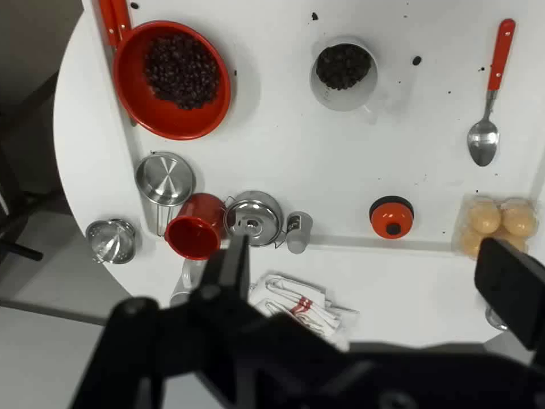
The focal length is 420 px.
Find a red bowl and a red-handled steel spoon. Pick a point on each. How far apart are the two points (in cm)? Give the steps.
Red bowl: at (177, 124), depth ≈ 66.0 cm
Red-handled steel spoon: at (483, 137), depth ≈ 59.4 cm
Gap across the image ≈ 45.3 cm
Depth gap = 66.0 - 59.4 = 6.6 cm
Straight-line distance = √(gap across the image² + depth gap²) = √(45.3² + 6.6²) = 45.8 cm
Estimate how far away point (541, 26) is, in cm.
51.6
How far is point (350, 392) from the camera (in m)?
0.07
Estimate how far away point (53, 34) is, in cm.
150.1
